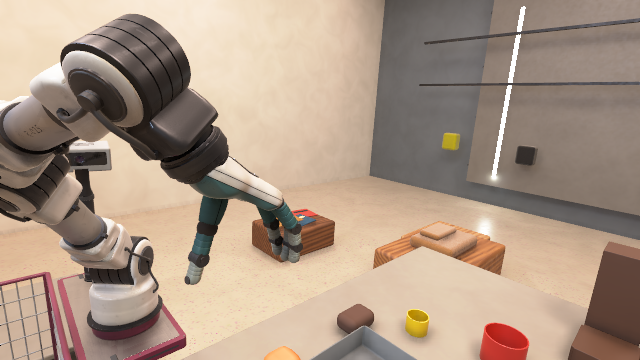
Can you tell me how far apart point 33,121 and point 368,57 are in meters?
6.797

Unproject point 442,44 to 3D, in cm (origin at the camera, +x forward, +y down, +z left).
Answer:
(580.3, -239.9, -216.9)

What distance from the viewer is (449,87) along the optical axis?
579.7 centimetres

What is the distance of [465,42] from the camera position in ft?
18.090

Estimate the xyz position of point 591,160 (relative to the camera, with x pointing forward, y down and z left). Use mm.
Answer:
(4344, -258, -3598)

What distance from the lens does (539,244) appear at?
12.740 feet

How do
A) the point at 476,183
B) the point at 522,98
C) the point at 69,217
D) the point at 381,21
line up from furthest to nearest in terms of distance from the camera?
the point at 381,21
the point at 476,183
the point at 522,98
the point at 69,217

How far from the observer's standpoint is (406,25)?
20.576 ft

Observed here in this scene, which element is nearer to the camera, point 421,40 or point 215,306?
point 215,306

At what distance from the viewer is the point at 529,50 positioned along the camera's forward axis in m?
4.717

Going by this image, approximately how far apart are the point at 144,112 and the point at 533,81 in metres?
5.670

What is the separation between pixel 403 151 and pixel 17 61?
5.793m

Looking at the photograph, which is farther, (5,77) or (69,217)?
(5,77)

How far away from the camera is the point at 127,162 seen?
399.6 cm

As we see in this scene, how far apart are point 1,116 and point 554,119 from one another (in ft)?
18.477

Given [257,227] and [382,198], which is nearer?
[257,227]

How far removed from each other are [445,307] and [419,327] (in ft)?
0.655

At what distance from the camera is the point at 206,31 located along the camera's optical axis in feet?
14.187

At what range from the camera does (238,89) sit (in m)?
4.794

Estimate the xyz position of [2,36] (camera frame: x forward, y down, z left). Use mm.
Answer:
(3074, -1346, 2978)

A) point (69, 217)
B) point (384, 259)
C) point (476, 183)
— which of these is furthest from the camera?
point (476, 183)

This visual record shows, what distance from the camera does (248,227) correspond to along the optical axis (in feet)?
12.814

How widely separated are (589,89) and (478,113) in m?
1.412
